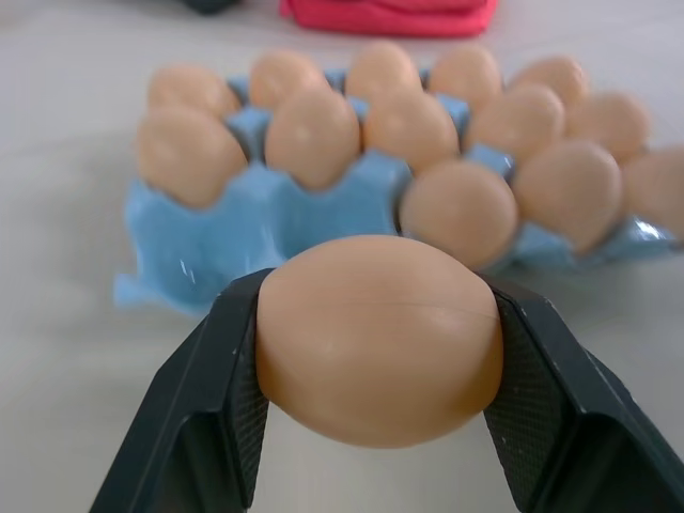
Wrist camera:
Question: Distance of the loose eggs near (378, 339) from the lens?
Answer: ~6.9 centimetres

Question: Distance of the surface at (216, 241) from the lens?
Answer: ~16.3 centimetres

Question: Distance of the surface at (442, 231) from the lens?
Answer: ~14.9 centimetres

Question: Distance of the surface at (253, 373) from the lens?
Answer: ~7.3 centimetres

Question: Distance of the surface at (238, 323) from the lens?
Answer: ~7.1 centimetres

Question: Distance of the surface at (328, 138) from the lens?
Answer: ~17.2 centimetres

